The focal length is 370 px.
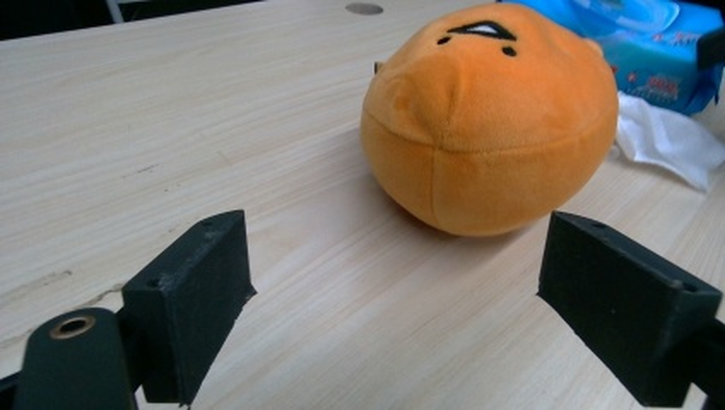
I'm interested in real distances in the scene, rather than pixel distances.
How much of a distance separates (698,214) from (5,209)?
1.361ft

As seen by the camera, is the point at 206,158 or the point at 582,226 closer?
the point at 582,226

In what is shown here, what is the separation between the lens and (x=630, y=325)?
7.2 centimetres

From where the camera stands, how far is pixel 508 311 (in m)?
0.18

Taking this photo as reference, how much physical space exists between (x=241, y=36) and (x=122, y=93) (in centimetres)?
14.3

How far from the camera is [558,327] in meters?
0.17

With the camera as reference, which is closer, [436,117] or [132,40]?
[436,117]

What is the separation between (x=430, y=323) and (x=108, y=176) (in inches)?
8.17

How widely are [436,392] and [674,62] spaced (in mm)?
333

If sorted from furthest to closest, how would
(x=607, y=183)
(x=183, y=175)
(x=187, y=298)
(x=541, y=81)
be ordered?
(x=607, y=183), (x=183, y=175), (x=541, y=81), (x=187, y=298)

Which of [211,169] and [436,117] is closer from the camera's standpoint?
[436,117]

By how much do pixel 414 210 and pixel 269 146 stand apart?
0.414ft

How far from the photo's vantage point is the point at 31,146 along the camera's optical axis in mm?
241

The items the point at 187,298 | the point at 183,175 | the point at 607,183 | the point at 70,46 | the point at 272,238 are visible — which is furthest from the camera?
the point at 70,46

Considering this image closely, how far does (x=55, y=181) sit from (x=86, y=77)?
0.448 feet

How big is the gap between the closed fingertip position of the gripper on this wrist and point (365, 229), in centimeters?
9.7

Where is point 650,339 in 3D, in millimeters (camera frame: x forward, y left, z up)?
(68, -53, -25)

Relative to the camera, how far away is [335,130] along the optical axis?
27.7 centimetres

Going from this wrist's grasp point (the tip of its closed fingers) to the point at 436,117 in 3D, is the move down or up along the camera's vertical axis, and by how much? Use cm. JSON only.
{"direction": "up", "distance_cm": 4.2}

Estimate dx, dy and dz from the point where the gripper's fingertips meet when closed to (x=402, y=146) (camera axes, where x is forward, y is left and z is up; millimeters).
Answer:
(45, -8, 33)

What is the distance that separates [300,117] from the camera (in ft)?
0.94

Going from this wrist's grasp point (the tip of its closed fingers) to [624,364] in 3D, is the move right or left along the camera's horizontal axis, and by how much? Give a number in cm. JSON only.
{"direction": "right", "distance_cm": 4.3}

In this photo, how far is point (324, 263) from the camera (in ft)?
0.63

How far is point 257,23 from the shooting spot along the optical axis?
16.47 inches

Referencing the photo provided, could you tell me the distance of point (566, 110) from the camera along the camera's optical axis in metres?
0.15

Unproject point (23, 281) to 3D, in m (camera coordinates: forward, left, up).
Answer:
(0.172, 0.159, -0.035)

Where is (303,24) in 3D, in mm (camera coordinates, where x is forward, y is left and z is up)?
(422, 67, 207)
